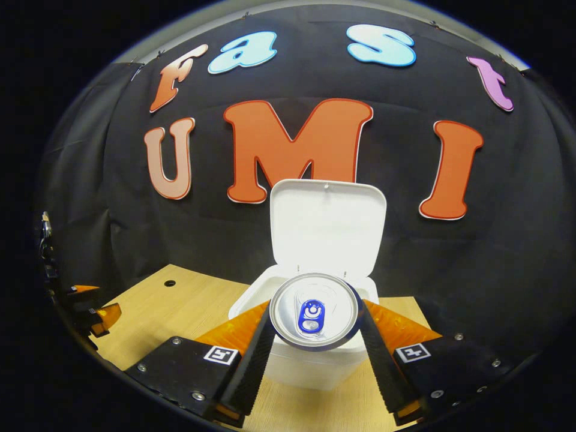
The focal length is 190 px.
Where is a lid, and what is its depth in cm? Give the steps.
Location: (327, 213)
Edge pixels: (270, 220), (381, 234)
Span in pixels = √((381 − 270)² + (234 − 220)²) = 112 px
Actual span ≈ 18.6 cm
Depth = focal length × actual span / span in pixels = 190 × 18.6 / 112 = 31.6 cm
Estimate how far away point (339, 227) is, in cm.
30.1
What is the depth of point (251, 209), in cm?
48.8
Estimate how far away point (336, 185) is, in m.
0.28
